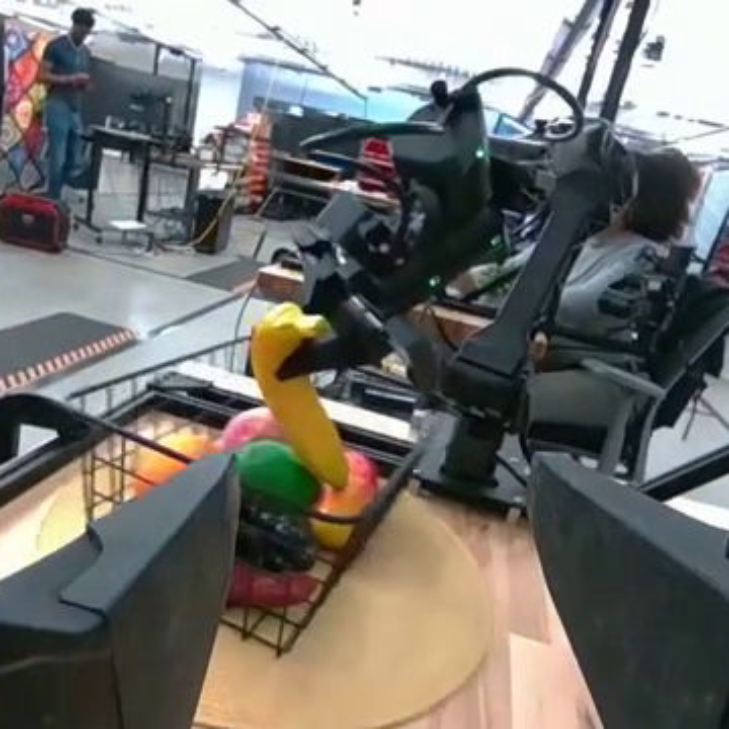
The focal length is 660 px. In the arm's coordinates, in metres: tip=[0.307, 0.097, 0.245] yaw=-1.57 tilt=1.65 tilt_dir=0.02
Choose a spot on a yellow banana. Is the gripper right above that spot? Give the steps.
Yellow banana: pixel (316, 436)
Where the gripper would land: below the image
Offset right in the image ≈ 0.000 m
Offset up in the image ≈ 0.378 m
Image right, in the arm's axes = (cos(yaw), sin(yaw)) = (cos(-1.57), sin(-1.57)) = (0.001, -1.000)
Image up, in the arm's axes = (-sin(yaw), cos(yaw)) = (1.000, 0.001)
Move = offset right * image right + offset up * image up = 0.000 * (0.001, -1.000) + 0.378 * (1.000, 0.001) = (0.378, 0.000) m
Goal = tip + move = (0.307, 0.097) + (0.378, 0.000) = (0.685, 0.097) m
Distance to move = sqrt(0.378^2 + 0.000^2) = 0.378 m
Lined up (within 0.02 m)? 0.378 >= 0.02, so no
